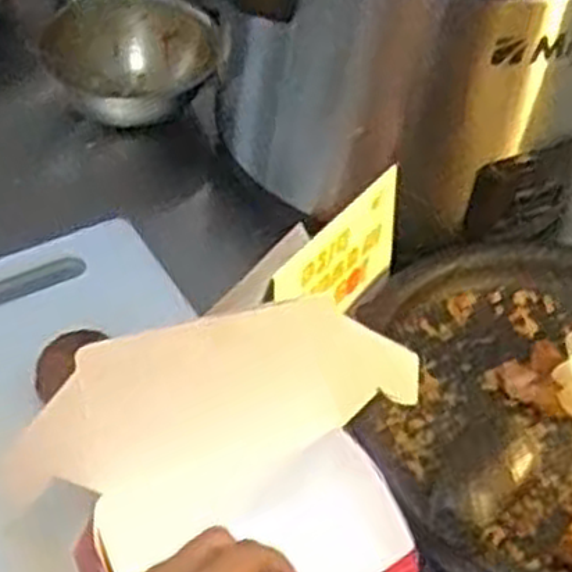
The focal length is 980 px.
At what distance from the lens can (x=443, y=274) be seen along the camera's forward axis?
0.83 meters

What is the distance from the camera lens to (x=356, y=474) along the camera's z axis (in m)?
0.69

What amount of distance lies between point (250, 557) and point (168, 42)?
0.68 m

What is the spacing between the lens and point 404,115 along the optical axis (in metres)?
0.80

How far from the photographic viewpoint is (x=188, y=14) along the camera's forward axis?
1.01 m

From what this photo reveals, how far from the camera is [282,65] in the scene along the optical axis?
0.83 meters

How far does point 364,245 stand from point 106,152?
398 millimetres

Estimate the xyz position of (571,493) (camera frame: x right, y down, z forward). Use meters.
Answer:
(0.201, 0.145, 0.724)

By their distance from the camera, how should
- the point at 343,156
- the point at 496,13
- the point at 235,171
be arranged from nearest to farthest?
the point at 496,13, the point at 343,156, the point at 235,171

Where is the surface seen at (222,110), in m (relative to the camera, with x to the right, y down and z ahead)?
(-0.062, -0.173, 0.953)

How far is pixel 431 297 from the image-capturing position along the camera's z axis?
820mm

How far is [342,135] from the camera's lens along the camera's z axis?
853 mm

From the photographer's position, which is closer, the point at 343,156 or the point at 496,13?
the point at 496,13

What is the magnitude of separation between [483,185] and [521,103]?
0.277ft

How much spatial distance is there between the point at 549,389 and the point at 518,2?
28.7cm

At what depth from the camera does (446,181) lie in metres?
0.81

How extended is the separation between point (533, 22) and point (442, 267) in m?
0.22

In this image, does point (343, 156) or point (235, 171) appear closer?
point (343, 156)

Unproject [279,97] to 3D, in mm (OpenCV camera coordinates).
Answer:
(-6, -168, 866)

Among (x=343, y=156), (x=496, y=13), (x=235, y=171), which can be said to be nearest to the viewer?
(x=496, y=13)

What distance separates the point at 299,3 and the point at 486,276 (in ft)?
0.90

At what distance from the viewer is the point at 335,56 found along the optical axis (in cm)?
79.5
